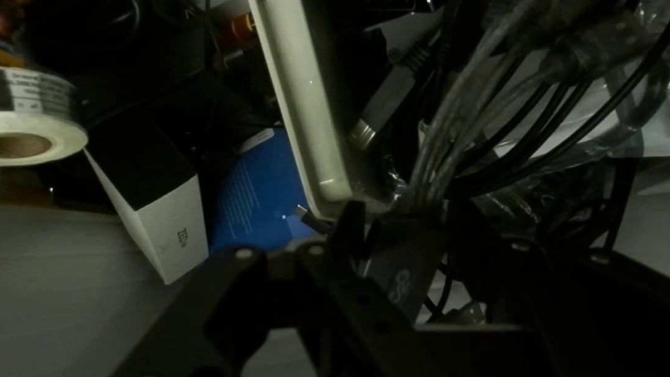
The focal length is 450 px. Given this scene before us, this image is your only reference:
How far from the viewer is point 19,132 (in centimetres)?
21.6

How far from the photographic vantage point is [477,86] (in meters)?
0.160

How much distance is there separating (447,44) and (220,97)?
0.880 feet

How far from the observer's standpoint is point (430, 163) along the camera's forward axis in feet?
0.539

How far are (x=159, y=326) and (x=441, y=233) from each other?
0.354 ft

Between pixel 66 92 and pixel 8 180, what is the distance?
0.158m

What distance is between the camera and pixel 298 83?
17.7 cm

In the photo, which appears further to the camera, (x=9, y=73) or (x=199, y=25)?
(x=199, y=25)

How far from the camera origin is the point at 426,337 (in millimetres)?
84

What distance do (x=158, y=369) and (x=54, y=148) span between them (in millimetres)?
215

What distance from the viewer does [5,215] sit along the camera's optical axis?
0.330m

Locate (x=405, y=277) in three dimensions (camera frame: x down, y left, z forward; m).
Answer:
(0.033, -0.026, 0.167)

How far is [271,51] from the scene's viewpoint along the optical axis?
170 millimetres

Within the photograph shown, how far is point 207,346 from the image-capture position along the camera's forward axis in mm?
85

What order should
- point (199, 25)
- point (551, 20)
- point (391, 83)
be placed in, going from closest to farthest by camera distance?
point (551, 20)
point (391, 83)
point (199, 25)

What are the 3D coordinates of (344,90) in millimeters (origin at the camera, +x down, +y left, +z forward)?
(-44, -4, 202)

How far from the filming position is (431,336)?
0.080 m

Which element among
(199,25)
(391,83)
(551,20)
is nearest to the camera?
(551,20)

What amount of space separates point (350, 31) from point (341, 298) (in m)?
0.146

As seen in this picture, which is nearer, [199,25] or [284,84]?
[284,84]

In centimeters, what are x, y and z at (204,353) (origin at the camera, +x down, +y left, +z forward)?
(3.1, 2.5, 8.3)
